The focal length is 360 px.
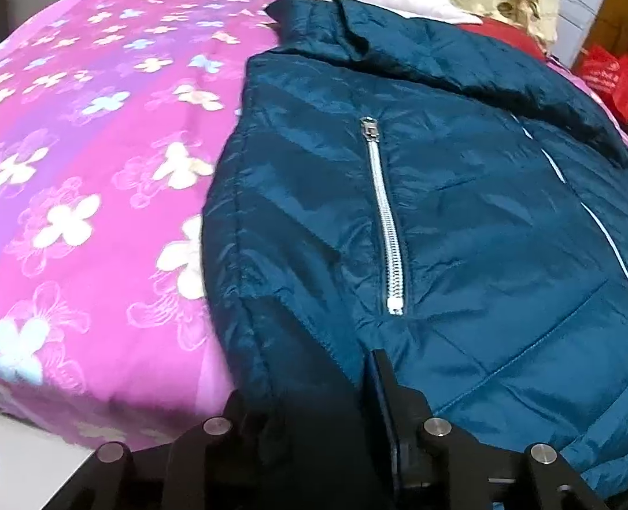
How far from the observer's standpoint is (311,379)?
99mm

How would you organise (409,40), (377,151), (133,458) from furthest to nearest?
(409,40), (377,151), (133,458)

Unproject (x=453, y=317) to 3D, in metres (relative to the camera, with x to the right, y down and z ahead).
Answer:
(0.057, 0.025, 0.137)

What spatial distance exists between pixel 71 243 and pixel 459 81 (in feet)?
1.117

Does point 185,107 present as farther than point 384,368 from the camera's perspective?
Yes

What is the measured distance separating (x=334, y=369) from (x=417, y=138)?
7.14 inches

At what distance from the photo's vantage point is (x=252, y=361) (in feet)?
0.338

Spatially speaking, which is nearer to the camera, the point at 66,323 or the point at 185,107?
the point at 66,323

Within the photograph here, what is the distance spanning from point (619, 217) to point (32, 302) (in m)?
0.410

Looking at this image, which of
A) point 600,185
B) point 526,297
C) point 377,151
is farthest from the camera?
point 600,185

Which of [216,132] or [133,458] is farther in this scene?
[216,132]

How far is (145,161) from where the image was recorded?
0.621ft

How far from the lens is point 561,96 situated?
12.09 inches

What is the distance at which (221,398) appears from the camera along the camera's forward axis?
0.119 m

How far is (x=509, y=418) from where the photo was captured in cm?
11.2

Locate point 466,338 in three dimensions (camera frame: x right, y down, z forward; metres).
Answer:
(0.062, 0.033, 0.132)

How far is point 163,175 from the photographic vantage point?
0.602 feet

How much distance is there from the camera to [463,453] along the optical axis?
2.50 inches

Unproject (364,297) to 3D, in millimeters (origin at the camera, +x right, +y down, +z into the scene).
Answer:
(20, 17, 138)

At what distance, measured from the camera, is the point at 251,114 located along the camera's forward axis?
0.207m

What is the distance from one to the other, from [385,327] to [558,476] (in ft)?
0.283

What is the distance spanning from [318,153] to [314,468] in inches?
6.28

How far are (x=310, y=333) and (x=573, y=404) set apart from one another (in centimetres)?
11.8
